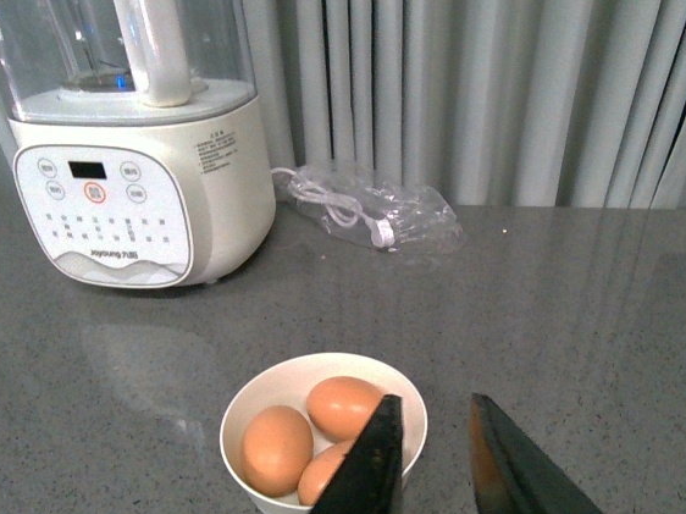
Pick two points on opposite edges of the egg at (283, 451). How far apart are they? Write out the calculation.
True size: about 4.0 cm
Edge pixels: (242, 451), (313, 451)
Apparent size = 313 - 242 = 71 px
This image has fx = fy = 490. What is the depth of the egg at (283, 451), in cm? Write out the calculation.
Distance = focal length * true size / apparent size = 490 * 4.0 / 71 = 27.6 cm
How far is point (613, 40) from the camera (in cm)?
57.9
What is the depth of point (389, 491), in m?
0.073
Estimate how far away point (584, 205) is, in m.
0.701
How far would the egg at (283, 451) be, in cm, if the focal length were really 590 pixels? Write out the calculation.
Distance = focal length * true size / apparent size = 590 * 4.0 / 71 = 33.2 cm
